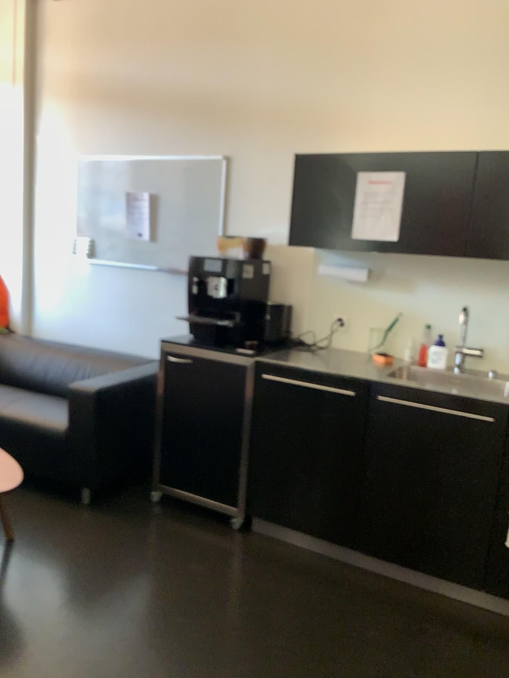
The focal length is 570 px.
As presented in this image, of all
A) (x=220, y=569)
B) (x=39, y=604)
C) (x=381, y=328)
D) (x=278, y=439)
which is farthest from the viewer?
(x=381, y=328)

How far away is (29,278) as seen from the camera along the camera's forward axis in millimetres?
4227

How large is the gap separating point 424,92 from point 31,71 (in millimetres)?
2763

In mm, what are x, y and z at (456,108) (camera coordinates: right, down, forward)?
(951, -1085, 2721)

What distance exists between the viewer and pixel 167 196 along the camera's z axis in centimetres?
357

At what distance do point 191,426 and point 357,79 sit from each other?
6.50ft

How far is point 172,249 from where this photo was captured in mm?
3592

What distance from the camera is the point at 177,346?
2.97m

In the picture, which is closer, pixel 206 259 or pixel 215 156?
pixel 206 259

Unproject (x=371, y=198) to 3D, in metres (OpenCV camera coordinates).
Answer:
(0.53, -0.63, 2.61)

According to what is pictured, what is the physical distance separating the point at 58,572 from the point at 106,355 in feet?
5.84

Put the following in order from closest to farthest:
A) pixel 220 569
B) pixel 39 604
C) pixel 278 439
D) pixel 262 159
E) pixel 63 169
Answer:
1. pixel 39 604
2. pixel 220 569
3. pixel 278 439
4. pixel 262 159
5. pixel 63 169

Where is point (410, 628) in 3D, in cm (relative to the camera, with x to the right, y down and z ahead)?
(60, 113, 223)

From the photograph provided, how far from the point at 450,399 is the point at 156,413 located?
60.2 inches

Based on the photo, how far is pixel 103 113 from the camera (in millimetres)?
3756

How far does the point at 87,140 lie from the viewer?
12.6 ft

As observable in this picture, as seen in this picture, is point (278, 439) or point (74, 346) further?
point (74, 346)

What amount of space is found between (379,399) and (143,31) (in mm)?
2715

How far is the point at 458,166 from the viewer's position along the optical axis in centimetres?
243

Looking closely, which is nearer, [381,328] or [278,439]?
[278,439]

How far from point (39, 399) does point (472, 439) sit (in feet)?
7.65

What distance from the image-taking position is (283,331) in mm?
3252

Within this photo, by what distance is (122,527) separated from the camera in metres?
2.82
